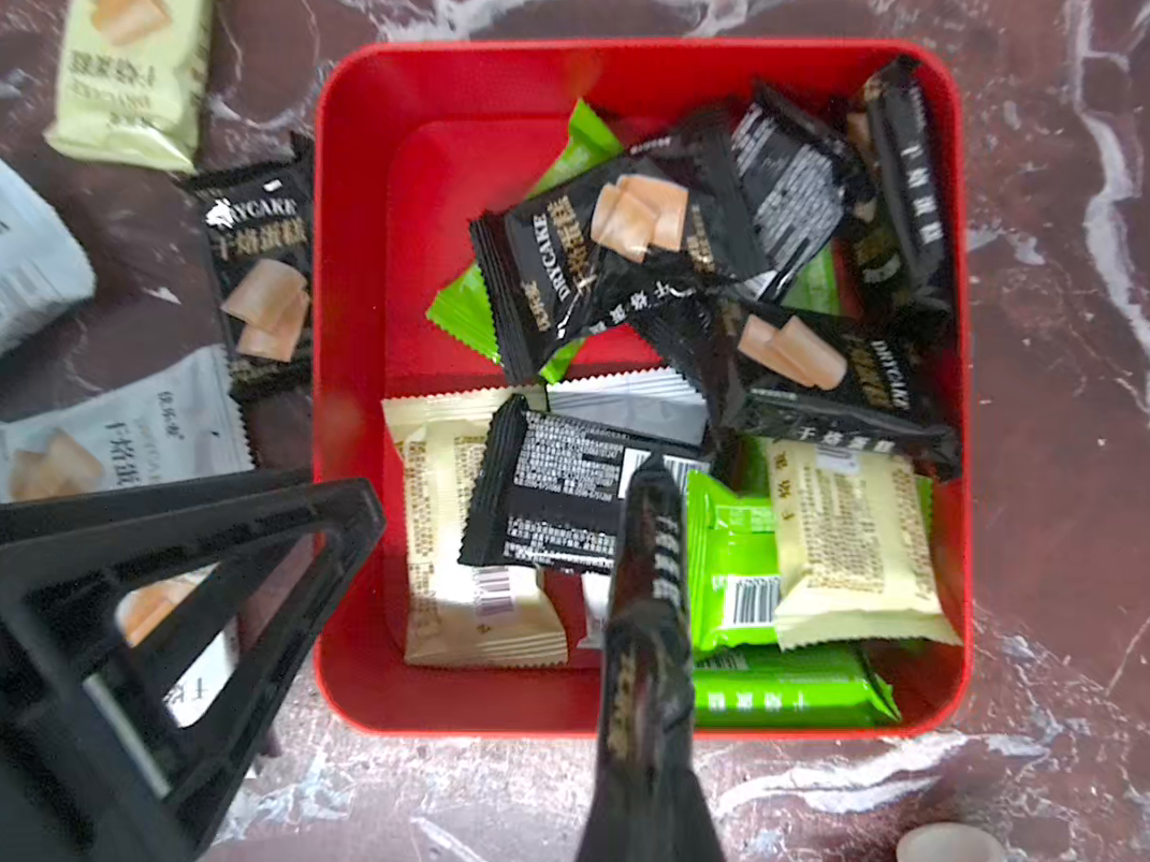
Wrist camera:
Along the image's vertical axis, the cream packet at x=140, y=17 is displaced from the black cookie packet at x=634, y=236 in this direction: up.
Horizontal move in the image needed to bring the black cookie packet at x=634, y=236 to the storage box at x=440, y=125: left.
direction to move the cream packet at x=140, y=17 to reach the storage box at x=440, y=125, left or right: right
